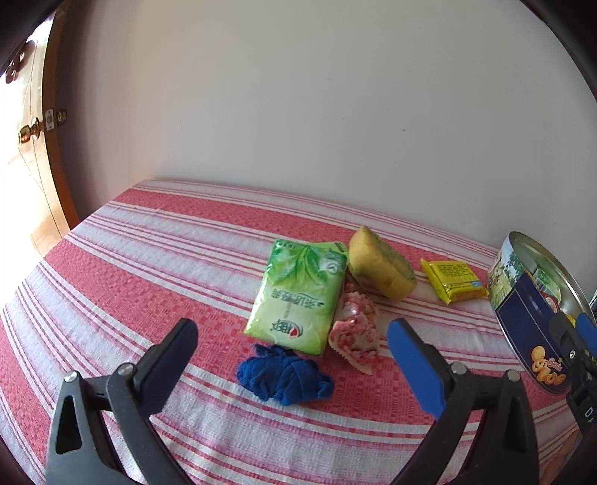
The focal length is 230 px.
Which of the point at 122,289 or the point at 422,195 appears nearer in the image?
the point at 122,289

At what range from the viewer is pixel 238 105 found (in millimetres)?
299

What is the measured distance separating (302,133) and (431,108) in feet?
0.654

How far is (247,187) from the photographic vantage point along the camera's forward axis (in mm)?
387

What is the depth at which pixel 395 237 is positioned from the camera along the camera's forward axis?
29.1cm

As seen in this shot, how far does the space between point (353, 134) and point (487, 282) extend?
28.1 centimetres

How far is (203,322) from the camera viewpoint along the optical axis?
0.534 feet

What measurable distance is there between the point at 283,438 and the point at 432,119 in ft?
1.280

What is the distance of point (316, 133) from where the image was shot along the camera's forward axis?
30.5 centimetres

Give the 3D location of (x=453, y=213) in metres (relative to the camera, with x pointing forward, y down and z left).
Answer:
(0.316, -0.069, -0.271)

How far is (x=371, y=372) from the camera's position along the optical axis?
141mm

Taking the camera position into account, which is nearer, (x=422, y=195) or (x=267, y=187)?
(x=422, y=195)

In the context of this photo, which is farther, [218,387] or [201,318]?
[201,318]

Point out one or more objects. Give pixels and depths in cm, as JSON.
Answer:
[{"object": "blue cloth", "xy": [286, 379], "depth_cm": 10.9}]

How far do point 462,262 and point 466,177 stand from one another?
0.157 m

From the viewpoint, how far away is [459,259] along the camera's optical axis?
0.265 m

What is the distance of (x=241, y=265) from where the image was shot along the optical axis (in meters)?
0.219

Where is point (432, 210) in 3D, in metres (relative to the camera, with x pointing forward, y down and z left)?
(0.326, -0.073, -0.229)
